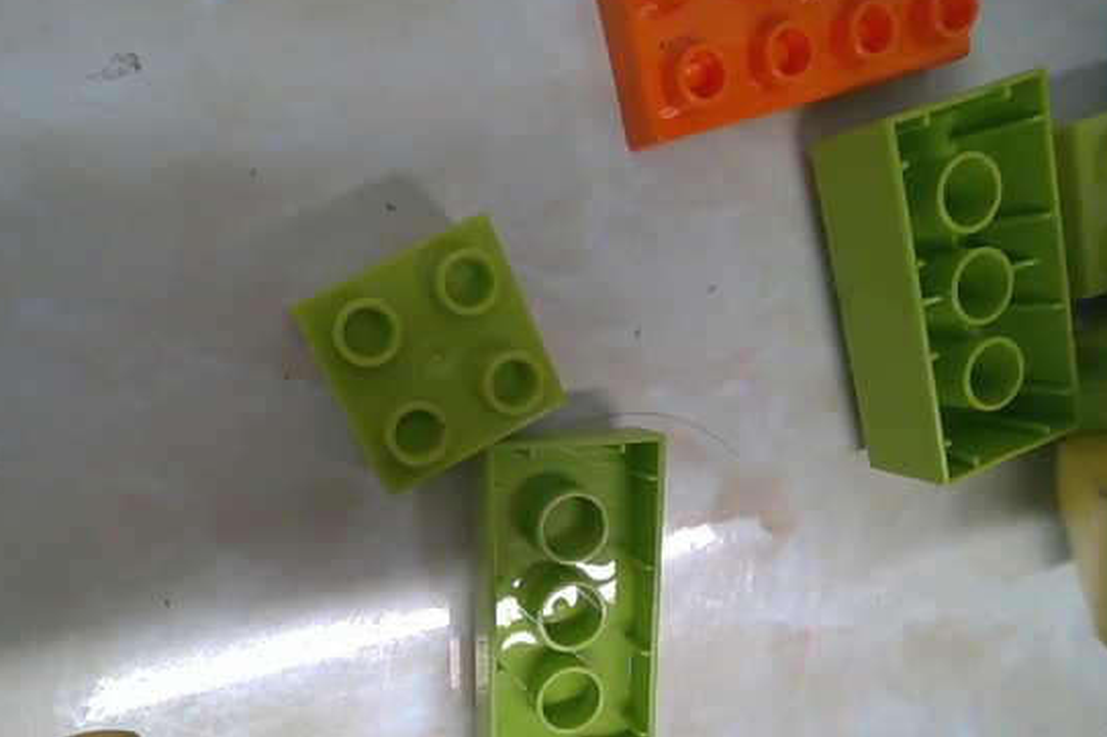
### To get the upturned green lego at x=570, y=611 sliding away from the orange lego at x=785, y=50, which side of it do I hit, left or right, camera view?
right

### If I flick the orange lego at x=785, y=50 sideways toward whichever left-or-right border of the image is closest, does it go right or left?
right

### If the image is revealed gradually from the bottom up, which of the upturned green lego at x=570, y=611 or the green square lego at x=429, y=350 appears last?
the green square lego

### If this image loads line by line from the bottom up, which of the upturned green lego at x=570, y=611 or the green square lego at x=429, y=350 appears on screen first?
the upturned green lego

